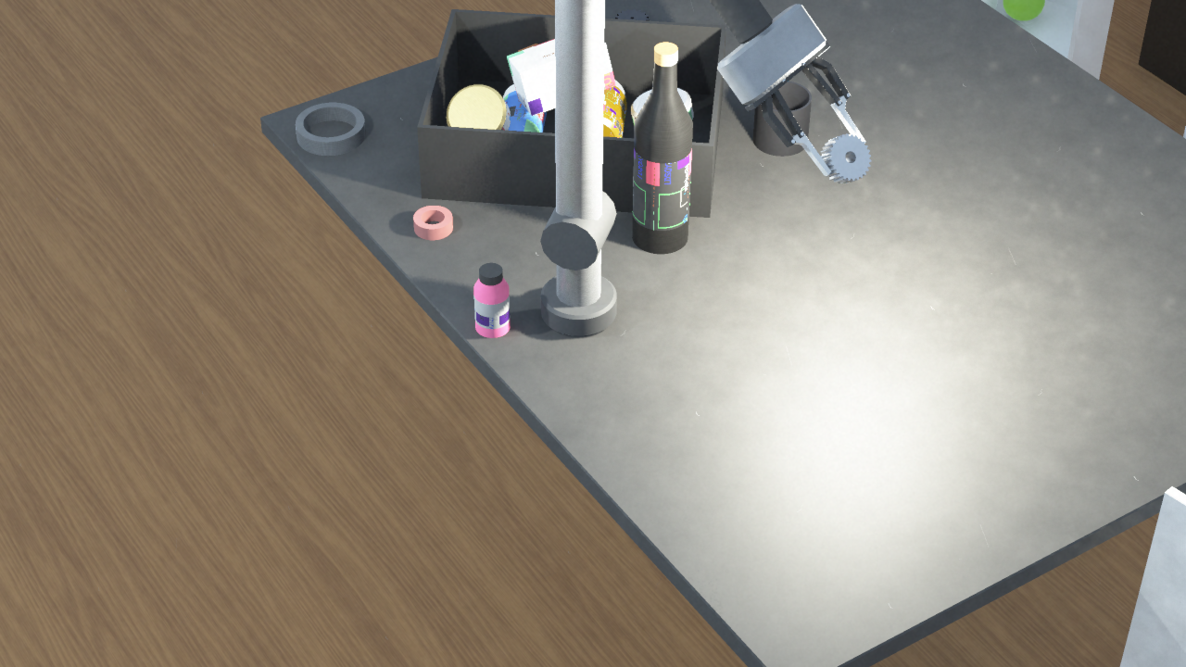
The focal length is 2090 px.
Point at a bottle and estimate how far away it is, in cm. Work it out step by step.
Pixel: (662, 161)
Endpoints: (633, 147), (692, 149)
Apparent span = sqrt((692 - 633)^2 + (149 - 147)^2) = 59 px
Real span: about 7.6 cm
Distance from the camera = focal length * real span / apparent span = 2090 * 7.6 / 59 = 269.2 cm
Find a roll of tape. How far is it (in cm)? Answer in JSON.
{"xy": [433, 229], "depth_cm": 281.5}
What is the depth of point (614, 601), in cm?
360.0
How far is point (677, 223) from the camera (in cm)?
278.1
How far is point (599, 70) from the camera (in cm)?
244.7
